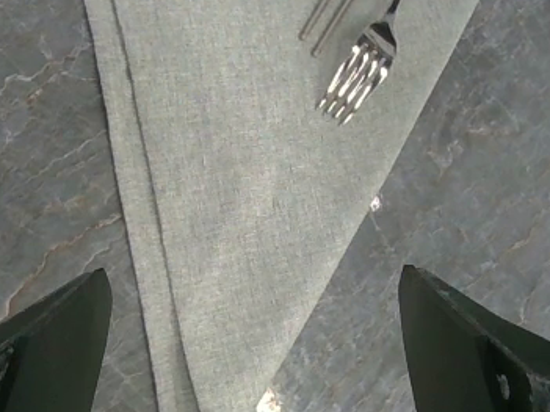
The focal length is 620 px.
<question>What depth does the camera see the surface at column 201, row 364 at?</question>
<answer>33.0 cm.</answer>
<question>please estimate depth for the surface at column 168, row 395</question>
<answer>32.2 cm.</answer>
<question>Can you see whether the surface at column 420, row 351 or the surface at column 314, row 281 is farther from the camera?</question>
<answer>The surface at column 314, row 281.</answer>
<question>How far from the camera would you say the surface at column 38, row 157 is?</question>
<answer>29.8 cm.</answer>
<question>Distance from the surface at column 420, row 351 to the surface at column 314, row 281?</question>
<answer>23.2 cm.</answer>
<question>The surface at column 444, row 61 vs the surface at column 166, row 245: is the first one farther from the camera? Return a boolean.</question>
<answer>True</answer>
